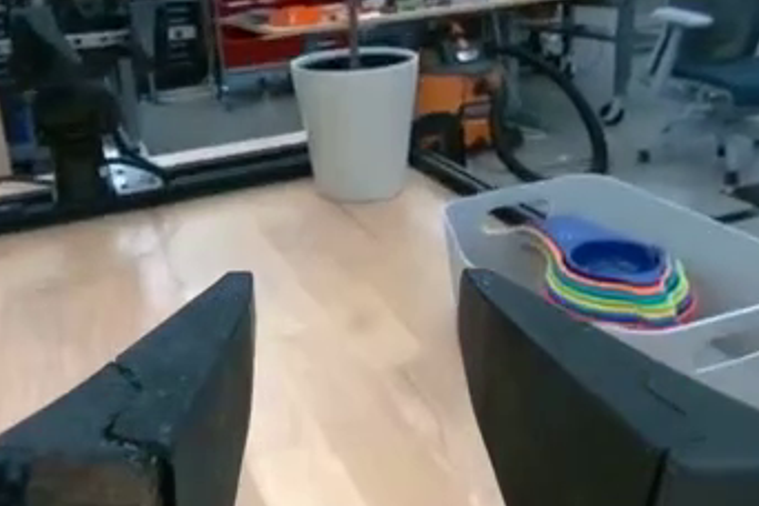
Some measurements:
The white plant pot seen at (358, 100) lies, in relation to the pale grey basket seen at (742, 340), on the left side of it in the image.
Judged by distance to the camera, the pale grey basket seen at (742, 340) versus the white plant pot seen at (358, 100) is closer.
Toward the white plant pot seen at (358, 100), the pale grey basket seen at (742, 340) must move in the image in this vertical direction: up.
